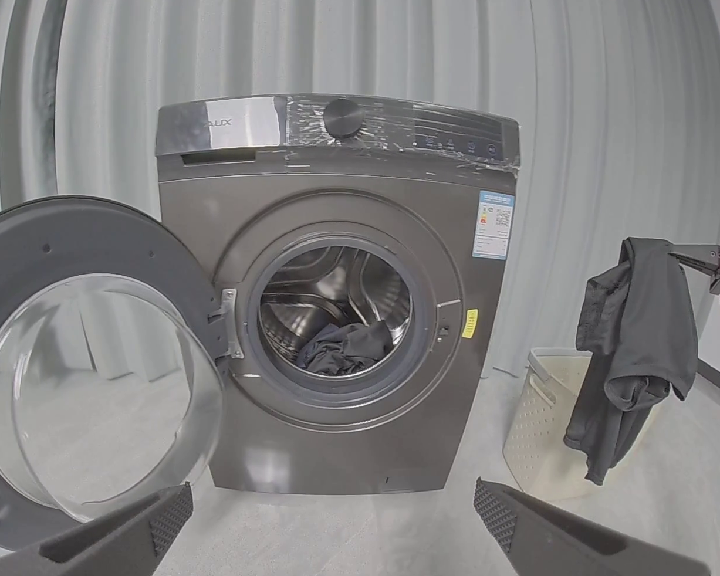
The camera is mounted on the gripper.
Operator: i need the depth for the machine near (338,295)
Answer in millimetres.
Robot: The depth is 821 millimetres.
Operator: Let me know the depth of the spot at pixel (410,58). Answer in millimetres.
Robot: 883 millimetres from the camera.
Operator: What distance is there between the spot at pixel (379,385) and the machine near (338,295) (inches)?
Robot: I get 12.4 inches.
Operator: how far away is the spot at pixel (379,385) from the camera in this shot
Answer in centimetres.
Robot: Looks like 57.4 centimetres.
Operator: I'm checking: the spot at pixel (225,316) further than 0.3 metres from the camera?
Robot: yep
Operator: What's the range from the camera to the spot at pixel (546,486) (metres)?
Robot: 0.634 metres from the camera.
